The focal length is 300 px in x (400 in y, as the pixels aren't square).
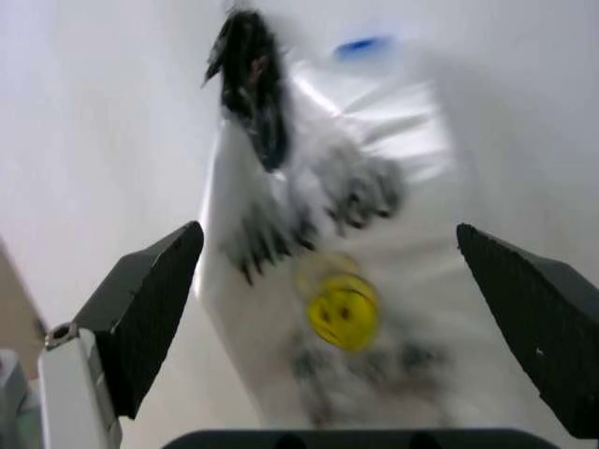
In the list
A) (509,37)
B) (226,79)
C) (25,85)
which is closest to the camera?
(509,37)

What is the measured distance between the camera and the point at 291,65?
0.309m

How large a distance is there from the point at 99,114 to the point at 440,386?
544 mm

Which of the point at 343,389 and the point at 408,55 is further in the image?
the point at 343,389

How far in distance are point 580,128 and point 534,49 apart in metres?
0.063

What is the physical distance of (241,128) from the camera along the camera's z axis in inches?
13.60

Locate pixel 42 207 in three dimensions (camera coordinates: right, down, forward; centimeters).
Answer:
(-51.5, -3.0, 61.1)

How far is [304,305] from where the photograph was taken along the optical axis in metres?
0.386

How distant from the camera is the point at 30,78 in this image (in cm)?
51.5

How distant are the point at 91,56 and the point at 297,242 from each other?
1.237ft

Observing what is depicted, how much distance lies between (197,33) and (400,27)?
0.778ft

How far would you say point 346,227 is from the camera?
0.308 m

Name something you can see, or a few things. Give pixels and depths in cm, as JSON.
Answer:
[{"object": "bag", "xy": [346, 282], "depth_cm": 33.3}]

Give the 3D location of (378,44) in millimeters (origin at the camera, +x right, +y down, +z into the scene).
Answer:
(77, -130, 288)

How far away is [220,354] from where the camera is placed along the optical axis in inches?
20.01

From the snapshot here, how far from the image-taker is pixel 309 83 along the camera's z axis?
0.296 metres

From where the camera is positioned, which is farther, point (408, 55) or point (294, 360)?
point (294, 360)

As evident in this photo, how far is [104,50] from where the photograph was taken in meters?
0.436
